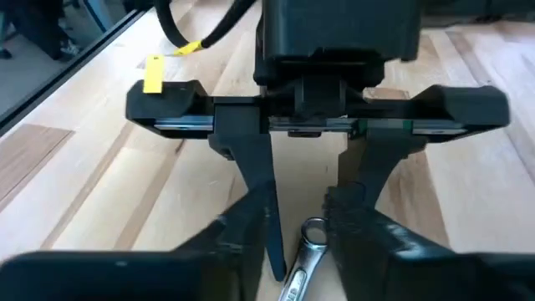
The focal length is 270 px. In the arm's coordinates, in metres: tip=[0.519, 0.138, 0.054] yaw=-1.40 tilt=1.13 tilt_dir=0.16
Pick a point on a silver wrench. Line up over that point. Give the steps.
Silver wrench: pixel (303, 250)
Where the gripper would land: (288, 256)
Gap right in the image ≈ 0.009 m
Gap up in the image ≈ 0.003 m
Image right, in the arm's axes = (cos(yaw), sin(yaw)) = (cos(-1.40), sin(-1.40)) = (0.170, -0.985)
Image up, in the arm's axes = (-sin(yaw), cos(yaw)) = (0.985, 0.170)
Move = gap right × image right + gap up × image up = 0.009 × (0.170, -0.985) + 0.003 × (0.985, 0.170) = (0.004, -0.008) m
New position = tip + move = (0.519, 0.138) + (0.004, -0.008) = (0.523, 0.130) m
Length of the move = √(0.004² + (-0.008)²) = 0.009 m
Lined up before moving (within 0.02 m)? 0.009 < 0.02, so yes
